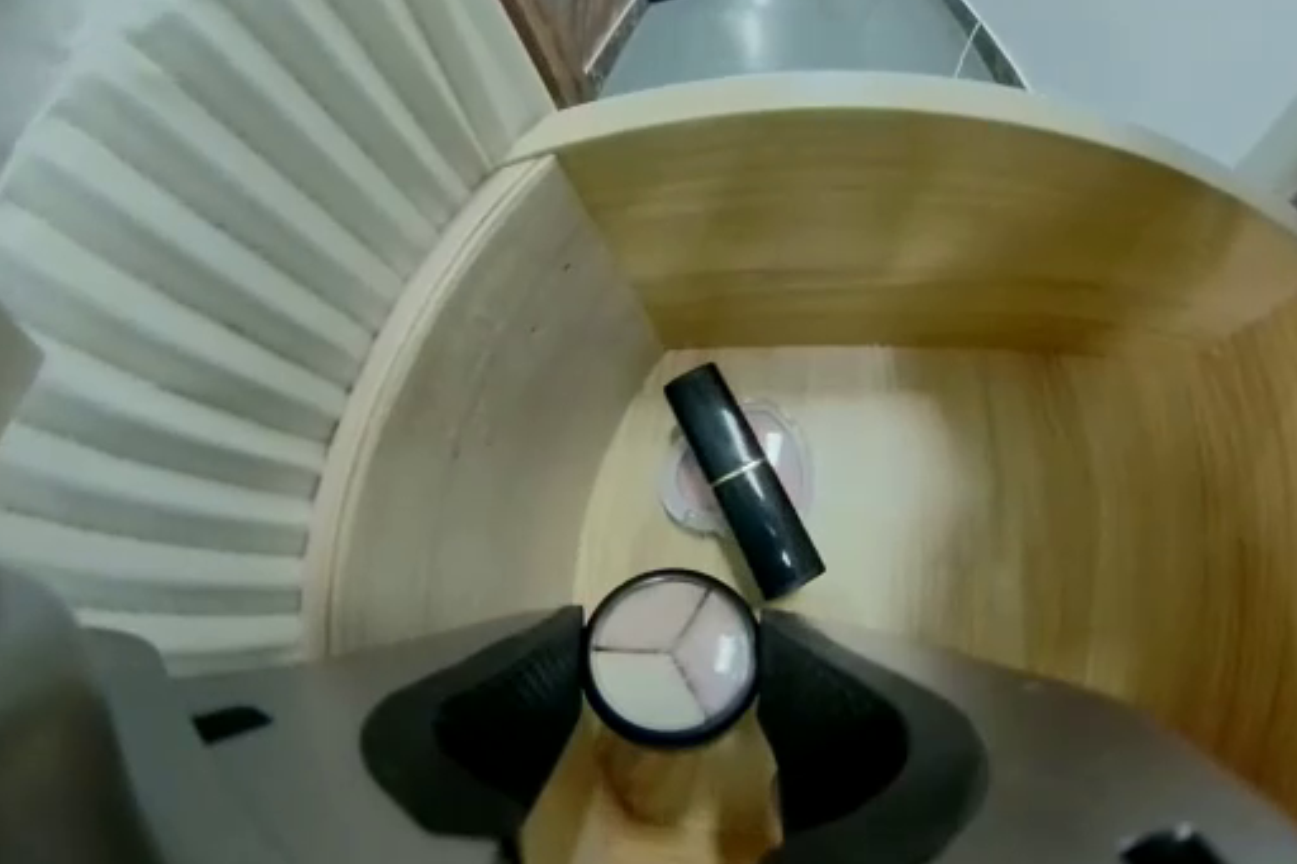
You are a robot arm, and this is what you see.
Tip to tip, the black lipstick tube @ <740, 482> measures about 8.0 cm.
The black lipstick tube @ <740, 482> measures 2.0 cm across.
A straight line from the round compact @ <672, 660> to the black lipstick tube @ <740, 482> would be 5.6 cm long.
Of the round compact @ <672, 660> and the black lipstick tube @ <740, 482>, the camera is farther from the black lipstick tube.
